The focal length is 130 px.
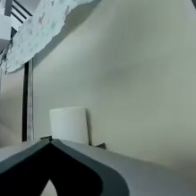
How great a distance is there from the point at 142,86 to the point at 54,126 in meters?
0.224

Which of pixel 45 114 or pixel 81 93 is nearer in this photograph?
pixel 81 93

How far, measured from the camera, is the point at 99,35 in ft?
1.087

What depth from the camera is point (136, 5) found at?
0.799 feet

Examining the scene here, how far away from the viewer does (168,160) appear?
0.221 m

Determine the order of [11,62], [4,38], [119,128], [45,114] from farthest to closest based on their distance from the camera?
1. [4,38]
2. [11,62]
3. [45,114]
4. [119,128]

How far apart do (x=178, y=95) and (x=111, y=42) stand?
181 millimetres

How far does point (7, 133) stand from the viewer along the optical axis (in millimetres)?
1054

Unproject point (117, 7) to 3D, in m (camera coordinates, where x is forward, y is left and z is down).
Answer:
(0.278, -0.057, -0.202)

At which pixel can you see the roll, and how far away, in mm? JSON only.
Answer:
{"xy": [69, 124], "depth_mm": 318}

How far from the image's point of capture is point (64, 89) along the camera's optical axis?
1.591 ft

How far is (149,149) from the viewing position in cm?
24.8

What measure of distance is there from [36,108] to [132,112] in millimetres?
653

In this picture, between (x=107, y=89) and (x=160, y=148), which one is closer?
(x=160, y=148)

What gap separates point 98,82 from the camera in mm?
347

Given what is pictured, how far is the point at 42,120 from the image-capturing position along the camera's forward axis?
2.209 ft

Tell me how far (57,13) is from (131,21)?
0.350m

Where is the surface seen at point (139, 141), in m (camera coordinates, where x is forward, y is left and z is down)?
(0.263, -0.080, 0.080)
